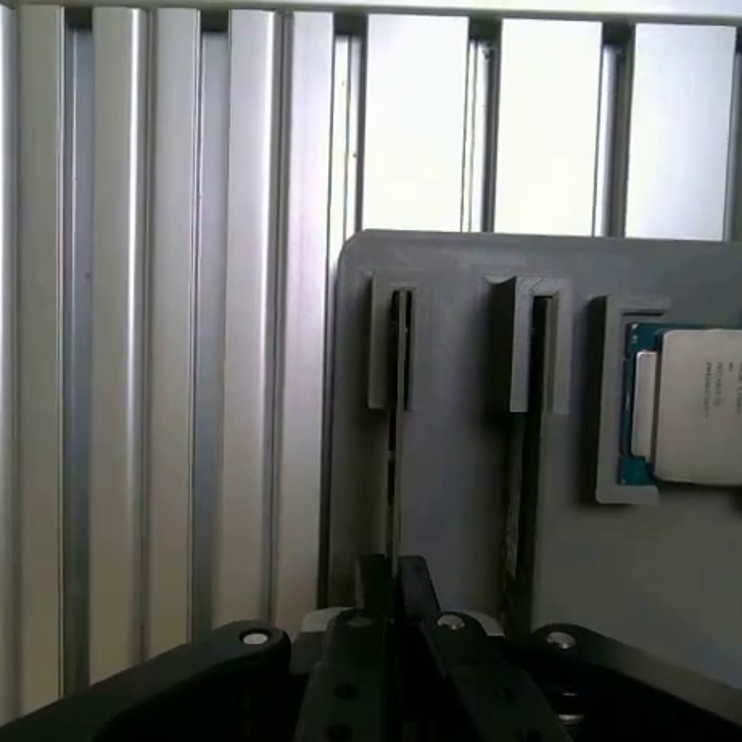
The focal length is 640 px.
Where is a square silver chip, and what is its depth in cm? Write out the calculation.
Pixel: (728, 382)
Endpoints: (721, 485), (730, 330)
Apparent size = √((730 - 721)² + (485 - 330)²) = 155 px
Real size ≈ 4.2 cm
Distance = focal length × real size / apparent size = 640 × 4.2 / 155 = 17.3 cm
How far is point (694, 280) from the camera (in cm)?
18.3
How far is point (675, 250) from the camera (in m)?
0.183
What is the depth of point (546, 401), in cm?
15.9
